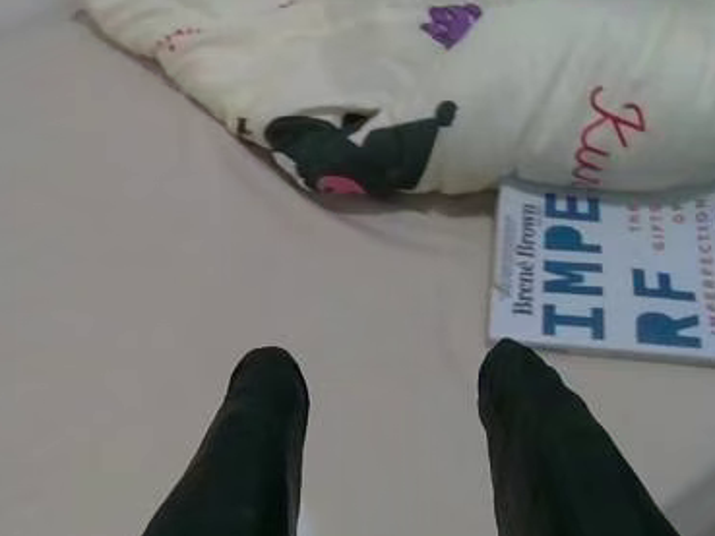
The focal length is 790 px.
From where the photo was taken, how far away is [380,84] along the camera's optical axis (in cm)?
66.4

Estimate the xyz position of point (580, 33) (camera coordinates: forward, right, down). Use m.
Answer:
(0.569, 0.160, -0.169)

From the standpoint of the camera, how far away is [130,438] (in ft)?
1.68

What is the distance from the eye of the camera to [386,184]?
616 millimetres

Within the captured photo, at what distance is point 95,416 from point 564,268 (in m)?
0.34

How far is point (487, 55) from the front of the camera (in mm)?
579

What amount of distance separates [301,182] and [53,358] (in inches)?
9.34

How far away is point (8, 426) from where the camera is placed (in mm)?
528

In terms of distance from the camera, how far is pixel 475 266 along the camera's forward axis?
590mm

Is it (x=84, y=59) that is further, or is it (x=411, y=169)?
(x=84, y=59)

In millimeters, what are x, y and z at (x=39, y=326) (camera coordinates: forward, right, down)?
(590, -241, 44)

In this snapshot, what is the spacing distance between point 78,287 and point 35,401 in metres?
0.11

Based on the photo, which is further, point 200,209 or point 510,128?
point 200,209

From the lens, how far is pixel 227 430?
0.08 metres

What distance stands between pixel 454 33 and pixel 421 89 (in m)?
0.18

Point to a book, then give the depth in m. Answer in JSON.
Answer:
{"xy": [653, 277], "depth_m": 0.551}

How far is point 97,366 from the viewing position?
55.7 cm
